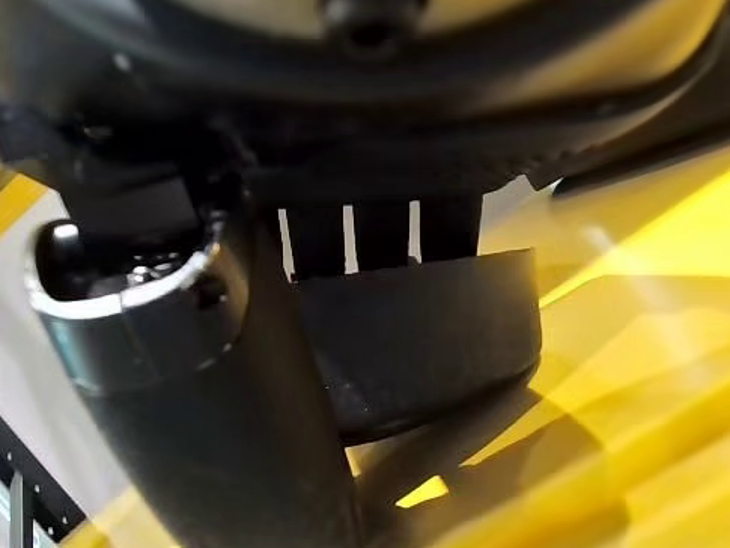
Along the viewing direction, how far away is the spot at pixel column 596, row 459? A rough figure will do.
Its depth is about 8 centimetres.
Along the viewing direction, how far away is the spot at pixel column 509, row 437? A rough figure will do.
Its depth is about 10 centimetres.
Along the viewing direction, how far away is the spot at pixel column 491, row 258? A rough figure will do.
Its depth is about 10 centimetres.
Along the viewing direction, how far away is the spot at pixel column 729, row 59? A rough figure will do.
Its depth is about 18 centimetres.
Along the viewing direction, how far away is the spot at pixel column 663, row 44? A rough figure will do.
Its depth is about 6 centimetres.
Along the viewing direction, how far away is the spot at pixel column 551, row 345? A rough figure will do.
Its depth is about 13 centimetres.
